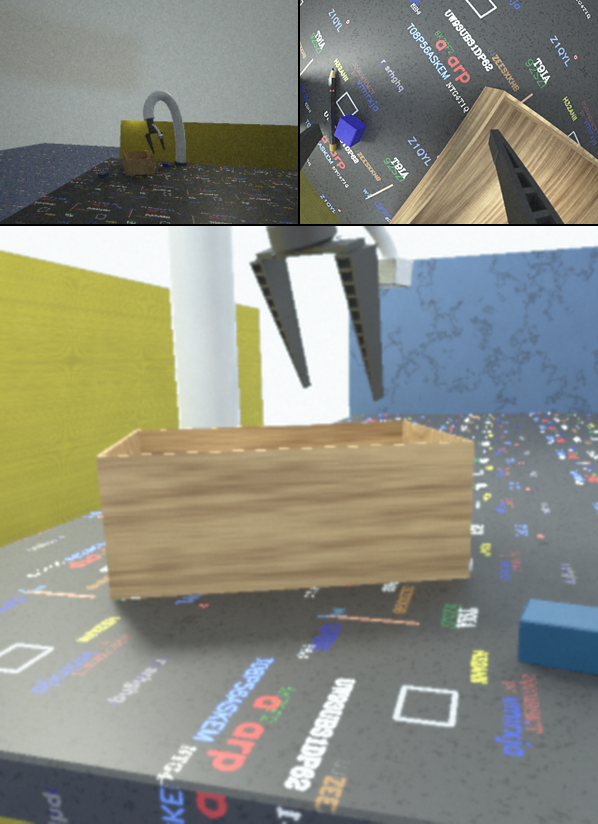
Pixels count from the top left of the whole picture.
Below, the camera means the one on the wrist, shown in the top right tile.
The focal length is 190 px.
To be in line with the bin, the fingertips should slide 6.4cm to the right.
From the end effector fingertips to the pencil it is 16.6cm.
Measured from the fingertips, the cube near <349, 130> is 12.7cm away.
From the hand camera's perspective, the bin is offset from the gripper centerline by 12.9cm down.
The bin lies ahead of the gripper tips, along the gripper axis, by 6.3cm.
